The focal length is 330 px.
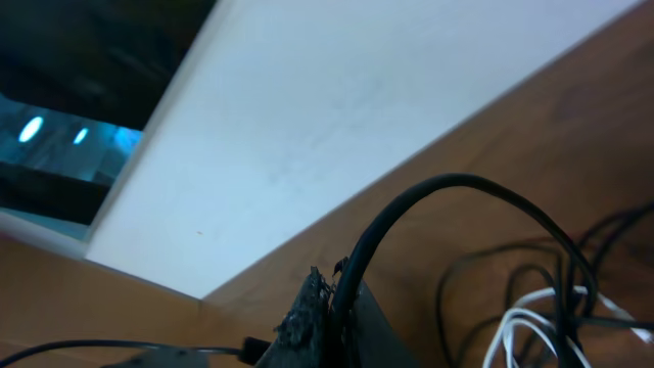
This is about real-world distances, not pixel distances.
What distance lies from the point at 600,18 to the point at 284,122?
440 mm

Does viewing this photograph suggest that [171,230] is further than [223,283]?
No

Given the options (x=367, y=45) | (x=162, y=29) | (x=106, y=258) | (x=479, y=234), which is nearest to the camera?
(x=479, y=234)

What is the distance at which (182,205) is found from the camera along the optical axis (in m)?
0.729

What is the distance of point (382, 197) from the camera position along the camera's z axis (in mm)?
580

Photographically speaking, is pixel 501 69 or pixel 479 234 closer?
pixel 479 234

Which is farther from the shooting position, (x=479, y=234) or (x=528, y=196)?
(x=479, y=234)

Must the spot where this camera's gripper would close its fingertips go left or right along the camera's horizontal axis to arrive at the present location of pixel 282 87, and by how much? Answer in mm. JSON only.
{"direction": "left", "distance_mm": 63}

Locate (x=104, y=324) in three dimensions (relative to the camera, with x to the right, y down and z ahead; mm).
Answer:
(-572, 372, 857)

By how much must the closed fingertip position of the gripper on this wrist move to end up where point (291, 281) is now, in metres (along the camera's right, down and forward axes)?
(-0.065, 0.168, 0.581)

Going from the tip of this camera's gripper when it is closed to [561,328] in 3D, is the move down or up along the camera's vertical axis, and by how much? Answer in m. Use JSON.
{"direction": "down", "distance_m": 0.093}

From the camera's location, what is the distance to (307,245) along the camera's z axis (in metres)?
0.700

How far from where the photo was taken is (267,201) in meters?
0.692

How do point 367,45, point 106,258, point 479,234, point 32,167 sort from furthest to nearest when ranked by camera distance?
point 106,258, point 32,167, point 367,45, point 479,234

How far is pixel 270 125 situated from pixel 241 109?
5.2cm

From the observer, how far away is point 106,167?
2.298 ft

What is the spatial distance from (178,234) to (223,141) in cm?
34.5

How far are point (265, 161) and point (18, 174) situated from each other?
1.954 feet

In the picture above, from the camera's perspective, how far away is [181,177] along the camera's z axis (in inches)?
26.10

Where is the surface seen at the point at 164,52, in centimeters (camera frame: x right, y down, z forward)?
(-24.7, -20.0, 50.9)

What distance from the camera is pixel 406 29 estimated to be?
42.9 centimetres

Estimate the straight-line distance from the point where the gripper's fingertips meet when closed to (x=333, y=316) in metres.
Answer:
0.023

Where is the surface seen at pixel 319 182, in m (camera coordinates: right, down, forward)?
(-0.009, 0.000, 0.639)

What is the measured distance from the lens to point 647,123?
318 millimetres

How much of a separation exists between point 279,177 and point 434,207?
11.69 inches

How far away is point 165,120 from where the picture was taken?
570 millimetres

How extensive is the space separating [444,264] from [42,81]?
2.350ft
